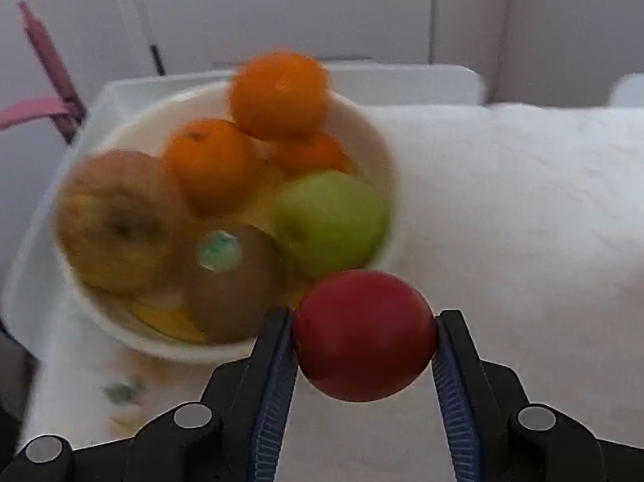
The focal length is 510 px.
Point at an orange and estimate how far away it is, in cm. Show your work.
Location: (280, 91)
Edge pixels: (229, 94), (329, 94)
Span in the image = 329 - 229 = 100 px
True span ≈ 5.7 cm
Distance from the camera = focal length * true span / span in the image = 510 * 5.7 / 100 = 29.1 cm
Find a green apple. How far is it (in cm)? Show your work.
Location: (330, 220)
Edge pixels: (275, 237), (389, 206)
Span in the image = sqrt((389 - 275)^2 + (237 - 206)^2) = 118 px
True span ≈ 5.6 cm
Distance from the camera = focal length * true span / span in the image = 510 * 5.6 / 118 = 24.2 cm
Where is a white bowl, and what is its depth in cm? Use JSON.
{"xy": [349, 123], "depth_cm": 30.5}
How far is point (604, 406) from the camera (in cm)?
20.7
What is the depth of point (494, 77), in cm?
134.8
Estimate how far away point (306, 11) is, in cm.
118.9
